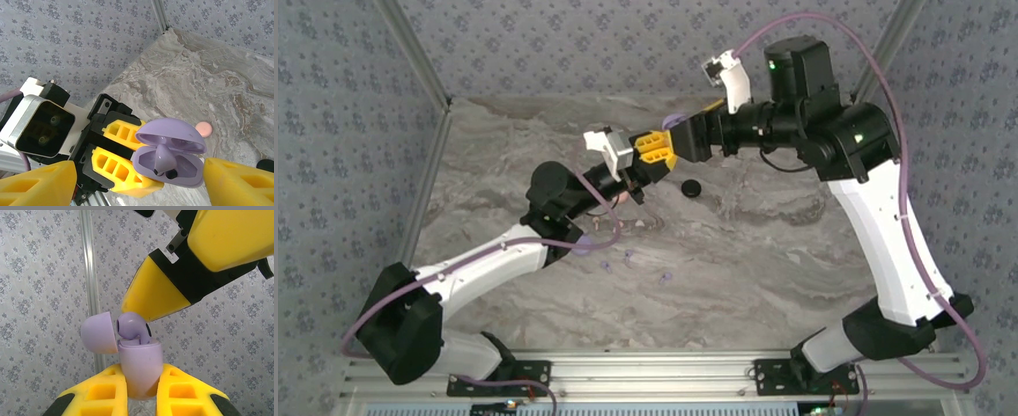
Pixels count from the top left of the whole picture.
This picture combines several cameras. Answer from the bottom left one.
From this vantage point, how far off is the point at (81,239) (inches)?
30.1 inches
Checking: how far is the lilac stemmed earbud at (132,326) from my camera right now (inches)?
3.3 inches
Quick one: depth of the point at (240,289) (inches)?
22.4 inches
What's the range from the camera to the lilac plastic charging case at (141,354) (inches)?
2.9 inches
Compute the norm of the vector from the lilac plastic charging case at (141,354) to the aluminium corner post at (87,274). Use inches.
30.5 inches
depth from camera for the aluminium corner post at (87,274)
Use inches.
30.8 inches
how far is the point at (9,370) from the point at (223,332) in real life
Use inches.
27.8 inches
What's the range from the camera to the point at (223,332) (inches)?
23.9 inches
